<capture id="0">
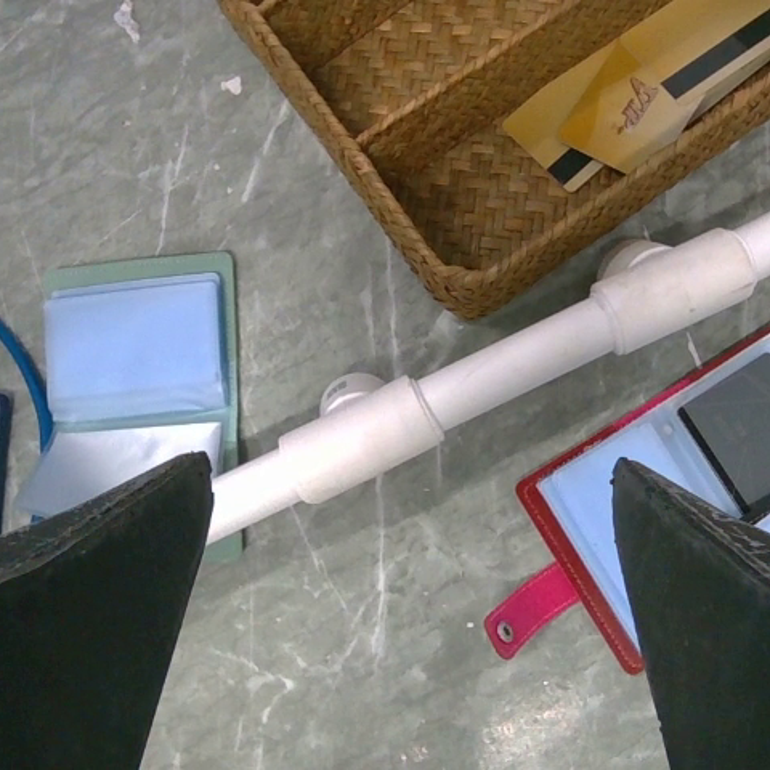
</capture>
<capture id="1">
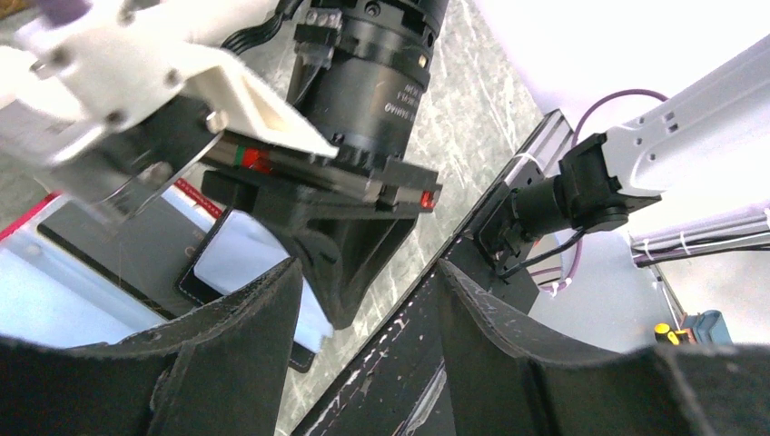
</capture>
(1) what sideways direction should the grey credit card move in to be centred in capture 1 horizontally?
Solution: right
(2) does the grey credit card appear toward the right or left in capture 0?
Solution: right
